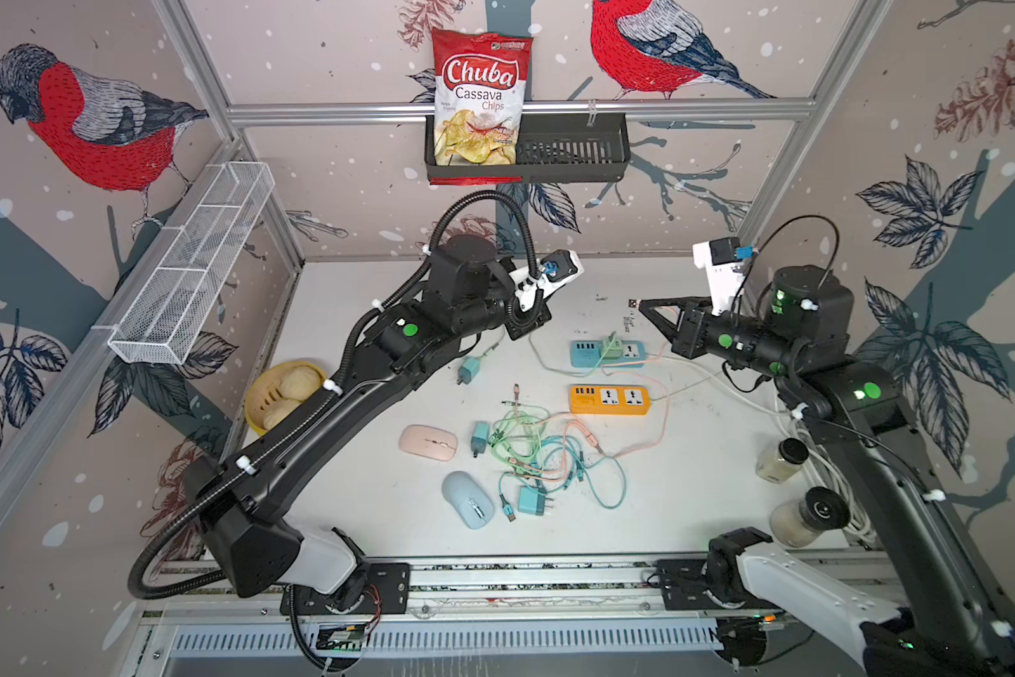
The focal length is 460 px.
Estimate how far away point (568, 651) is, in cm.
69.9
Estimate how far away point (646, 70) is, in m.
0.92
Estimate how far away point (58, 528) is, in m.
0.60
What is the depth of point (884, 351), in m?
0.79
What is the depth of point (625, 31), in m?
0.87
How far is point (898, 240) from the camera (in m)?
0.76
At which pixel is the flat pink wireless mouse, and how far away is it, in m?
(426, 441), 0.882 m
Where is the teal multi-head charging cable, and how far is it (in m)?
(538, 474), 0.854 m
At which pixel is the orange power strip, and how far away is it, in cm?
(621, 400), 93.1 cm
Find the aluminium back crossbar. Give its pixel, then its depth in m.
(528, 107), 0.953 m
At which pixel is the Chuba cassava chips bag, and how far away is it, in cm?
(480, 80), 84.5 cm
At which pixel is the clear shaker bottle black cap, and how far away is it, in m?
(779, 464), 0.812 m
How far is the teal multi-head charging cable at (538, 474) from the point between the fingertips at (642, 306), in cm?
40.1
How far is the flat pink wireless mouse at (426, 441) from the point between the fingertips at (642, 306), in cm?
49.0
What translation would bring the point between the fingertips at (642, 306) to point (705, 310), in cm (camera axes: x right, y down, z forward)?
3.8, 0.3, -10.7
